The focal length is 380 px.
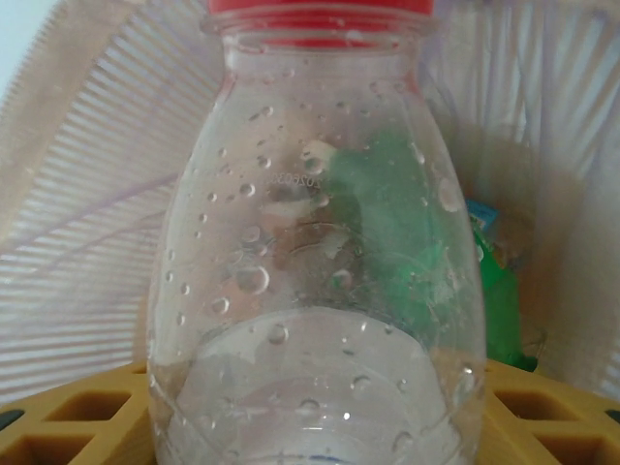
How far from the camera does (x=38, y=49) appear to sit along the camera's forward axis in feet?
0.513

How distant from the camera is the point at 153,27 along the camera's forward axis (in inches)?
6.70

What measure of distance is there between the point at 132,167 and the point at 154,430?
162 millimetres

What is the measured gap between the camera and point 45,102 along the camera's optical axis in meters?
0.165

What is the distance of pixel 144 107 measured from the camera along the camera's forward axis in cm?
19.3

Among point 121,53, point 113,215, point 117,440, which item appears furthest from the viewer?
point 113,215

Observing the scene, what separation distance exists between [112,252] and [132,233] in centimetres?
1.4

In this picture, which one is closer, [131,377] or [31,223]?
[131,377]

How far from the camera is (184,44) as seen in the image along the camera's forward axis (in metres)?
0.180

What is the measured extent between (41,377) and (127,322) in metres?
0.051

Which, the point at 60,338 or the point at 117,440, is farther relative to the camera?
the point at 60,338

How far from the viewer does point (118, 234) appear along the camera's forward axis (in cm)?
20.6

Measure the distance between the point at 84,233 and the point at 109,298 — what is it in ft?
0.144

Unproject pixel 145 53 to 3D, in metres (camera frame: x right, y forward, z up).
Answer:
(-0.078, 0.178, 0.084)

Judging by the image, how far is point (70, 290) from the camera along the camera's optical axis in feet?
0.638

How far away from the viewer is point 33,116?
0.539 feet

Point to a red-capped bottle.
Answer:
(320, 242)

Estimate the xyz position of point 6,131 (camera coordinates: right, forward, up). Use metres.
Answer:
(-0.129, 0.160, 0.042)
